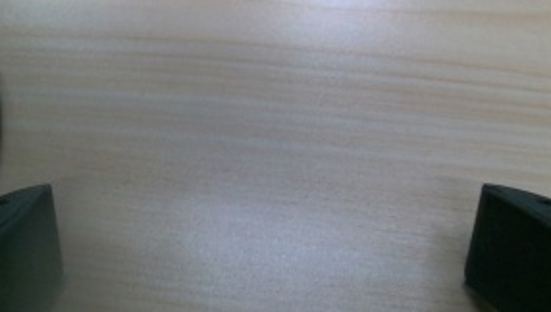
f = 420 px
Input: Could you estimate how far point (434, 29) is from the camera, in cm?
Output: 14.6
Input: Relative to the camera, is point (230, 278) farther off than point (131, 89)? Yes or no?
Output: no
Input: What's the depth of point (135, 35) in this frame, in cm?
Output: 13.1
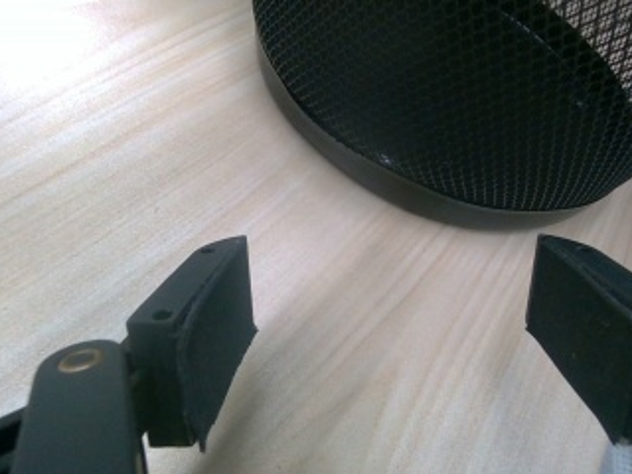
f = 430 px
Input: Could you estimate how far point (394, 297) is from the camera, in cm?
Output: 15.0
Input: Relative to the camera, is point (62, 56) farther off than point (425, 160)? Yes or no?
Output: yes
Input: What's the depth of point (291, 293) in this frame, in cm?
Output: 14.3
